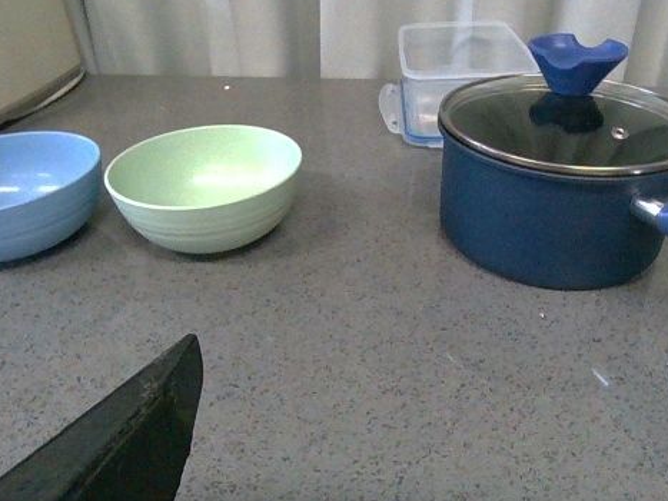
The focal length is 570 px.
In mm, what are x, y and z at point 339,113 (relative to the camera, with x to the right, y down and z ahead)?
(7, -153, 632)

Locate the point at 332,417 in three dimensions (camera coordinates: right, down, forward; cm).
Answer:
(0.0, 8.2, 28.5)

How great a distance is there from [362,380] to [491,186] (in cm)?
13.8

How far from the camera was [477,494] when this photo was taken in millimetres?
245

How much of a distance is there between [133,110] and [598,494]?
0.607 m

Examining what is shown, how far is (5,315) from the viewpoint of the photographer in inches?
14.38

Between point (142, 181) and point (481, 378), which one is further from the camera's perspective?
point (142, 181)

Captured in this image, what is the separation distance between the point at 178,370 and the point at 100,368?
10.10 inches

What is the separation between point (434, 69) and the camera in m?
0.722

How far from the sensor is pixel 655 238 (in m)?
0.341

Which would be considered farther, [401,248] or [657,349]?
[401,248]

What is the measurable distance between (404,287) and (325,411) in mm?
110

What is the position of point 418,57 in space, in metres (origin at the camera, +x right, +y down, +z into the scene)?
(0.108, -0.246, 0.711)

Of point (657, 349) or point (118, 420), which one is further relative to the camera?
point (657, 349)

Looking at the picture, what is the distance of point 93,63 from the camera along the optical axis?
2.552ft

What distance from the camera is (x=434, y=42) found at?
70.6cm

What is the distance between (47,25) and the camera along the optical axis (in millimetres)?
677

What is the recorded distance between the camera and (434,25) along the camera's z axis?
69.8 cm

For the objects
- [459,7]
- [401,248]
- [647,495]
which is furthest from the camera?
[459,7]

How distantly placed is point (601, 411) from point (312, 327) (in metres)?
0.163

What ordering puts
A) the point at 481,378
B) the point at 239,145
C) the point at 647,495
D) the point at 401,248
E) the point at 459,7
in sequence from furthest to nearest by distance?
1. the point at 459,7
2. the point at 239,145
3. the point at 401,248
4. the point at 481,378
5. the point at 647,495

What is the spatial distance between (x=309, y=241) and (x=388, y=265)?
0.212ft

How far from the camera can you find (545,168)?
1.012 ft
